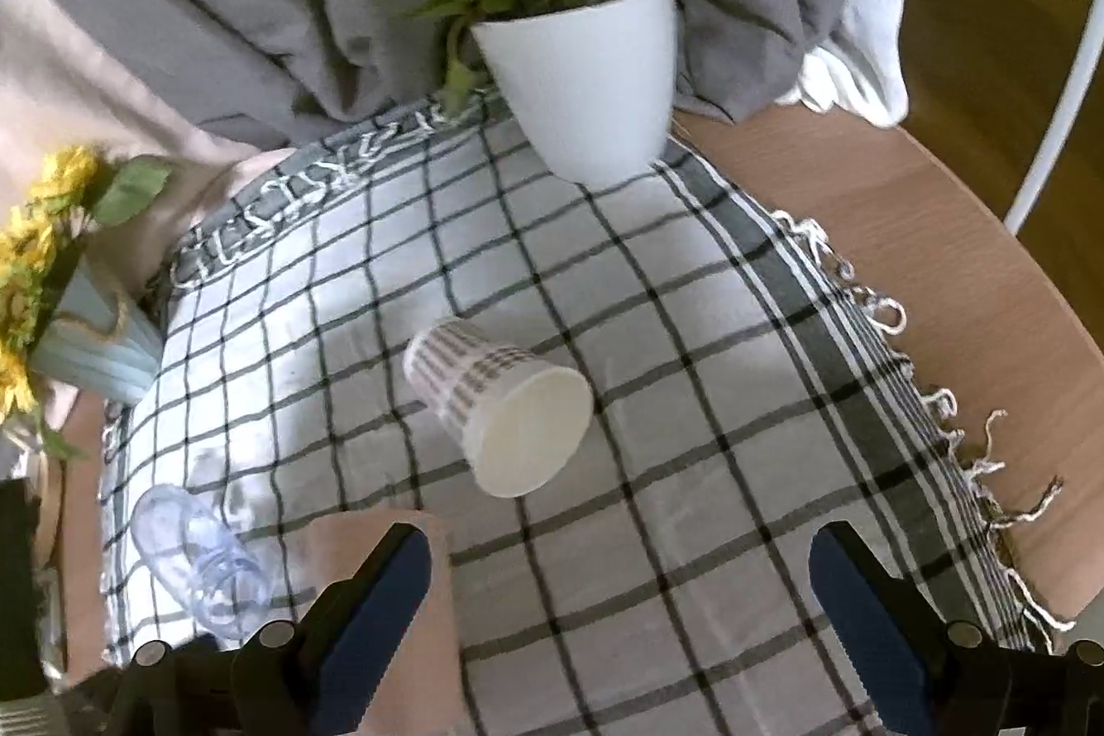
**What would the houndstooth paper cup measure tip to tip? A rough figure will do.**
Around 104 mm

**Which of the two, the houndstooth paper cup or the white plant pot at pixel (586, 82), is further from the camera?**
The white plant pot

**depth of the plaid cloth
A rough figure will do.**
Around 215 mm

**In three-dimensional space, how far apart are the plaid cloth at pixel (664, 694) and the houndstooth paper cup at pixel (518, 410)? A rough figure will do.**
Around 156 mm

